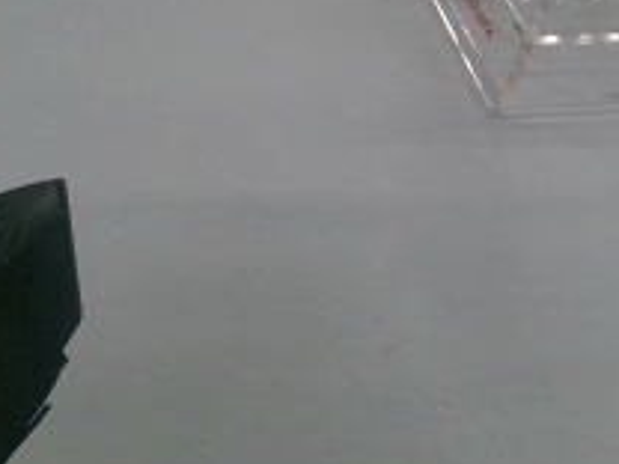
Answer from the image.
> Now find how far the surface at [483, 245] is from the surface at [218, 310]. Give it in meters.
About 0.078 m apart.
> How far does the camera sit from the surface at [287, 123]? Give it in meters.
Roughly 0.209 m from the viewpoint.
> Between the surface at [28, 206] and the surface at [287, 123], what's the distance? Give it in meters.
I'd say 0.136 m.
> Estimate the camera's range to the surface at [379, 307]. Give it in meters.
Its depth is about 0.170 m.
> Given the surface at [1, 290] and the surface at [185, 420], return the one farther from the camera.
The surface at [185, 420] lies farther out.
